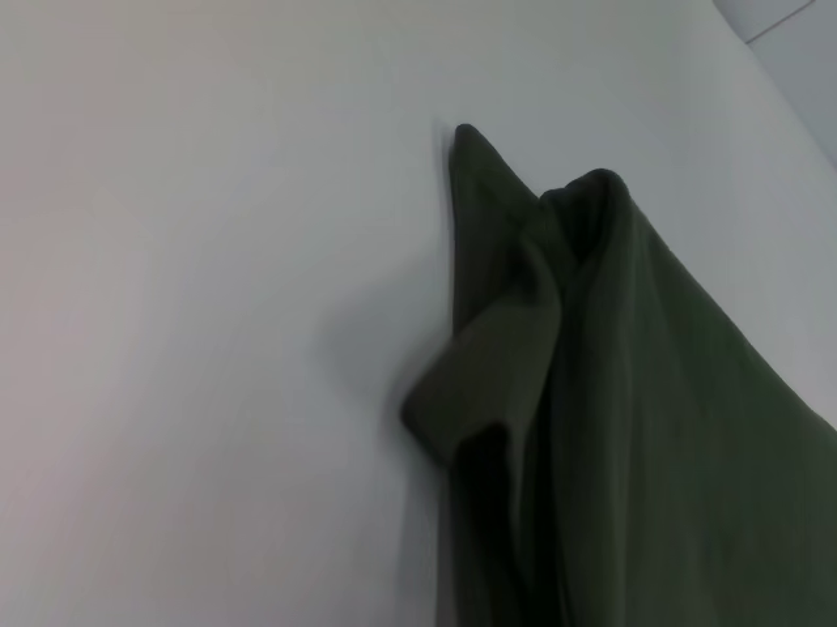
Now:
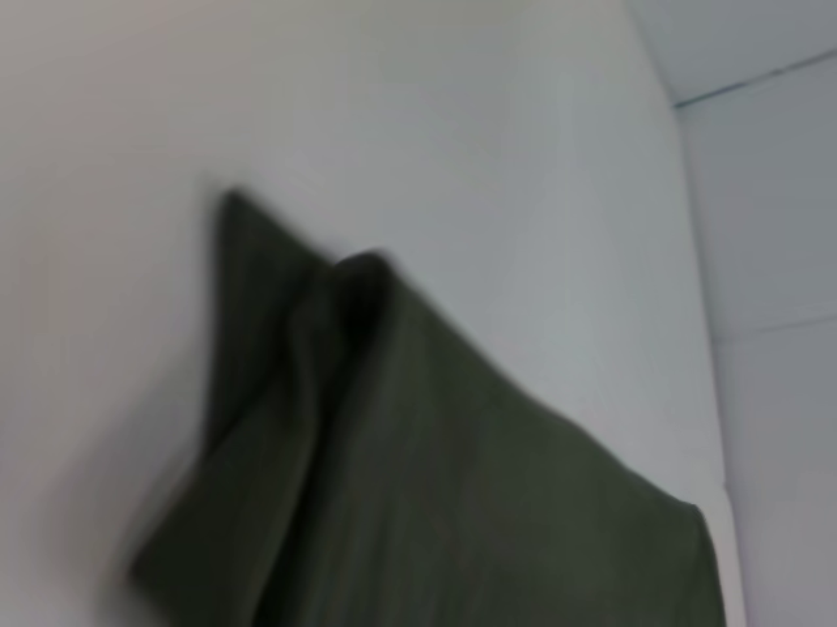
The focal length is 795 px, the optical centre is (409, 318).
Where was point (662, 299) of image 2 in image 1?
out of view
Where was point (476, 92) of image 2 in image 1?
[685, 233]
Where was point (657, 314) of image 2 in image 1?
out of view
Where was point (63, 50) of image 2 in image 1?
[274, 231]
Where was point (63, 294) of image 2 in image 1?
[284, 505]
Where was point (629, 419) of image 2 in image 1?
out of view
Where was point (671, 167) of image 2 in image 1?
out of view
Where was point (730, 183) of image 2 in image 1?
out of view
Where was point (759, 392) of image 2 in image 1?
out of view
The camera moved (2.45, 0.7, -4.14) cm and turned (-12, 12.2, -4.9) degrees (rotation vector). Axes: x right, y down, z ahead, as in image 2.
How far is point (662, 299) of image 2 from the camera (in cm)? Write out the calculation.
Same point in image 1: out of view, so can't triangulate
Depth by eye: about 82.7 cm
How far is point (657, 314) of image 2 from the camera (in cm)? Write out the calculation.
Same point in image 1: out of view, so can't triangulate
Depth by eye: about 79.4 cm
